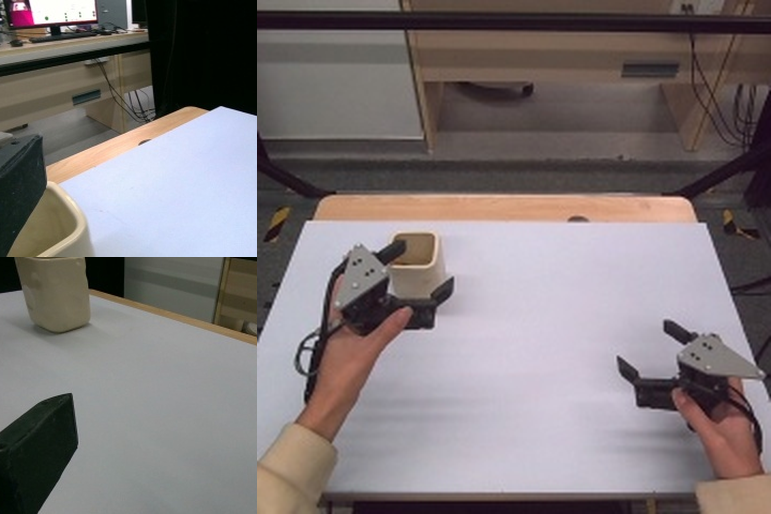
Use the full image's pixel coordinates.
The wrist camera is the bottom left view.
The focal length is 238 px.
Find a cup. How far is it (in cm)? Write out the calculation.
Location: (56, 292)
Edges: (24, 295), (88, 295)
Apparent span = 88 − 24 = 64 px
Physical span ≈ 9.6 cm
Distance from the camera = focal length × physical span ÷ apparent span = 238 × 9.6 ÷ 64 = 35.7 cm
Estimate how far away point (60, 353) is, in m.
0.326
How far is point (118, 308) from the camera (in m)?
0.506
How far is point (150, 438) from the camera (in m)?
0.210
